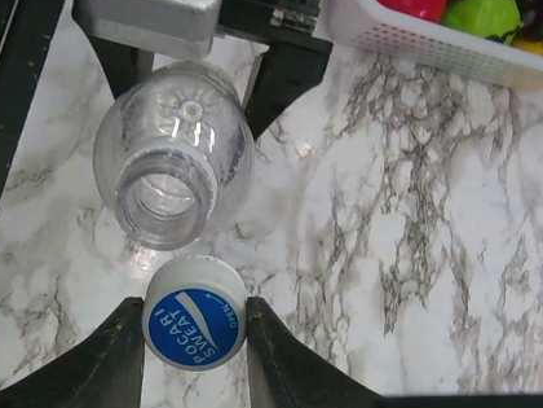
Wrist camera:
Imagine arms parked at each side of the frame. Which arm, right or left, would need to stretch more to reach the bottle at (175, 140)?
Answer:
Right
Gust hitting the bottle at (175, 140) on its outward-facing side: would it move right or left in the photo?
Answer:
Right
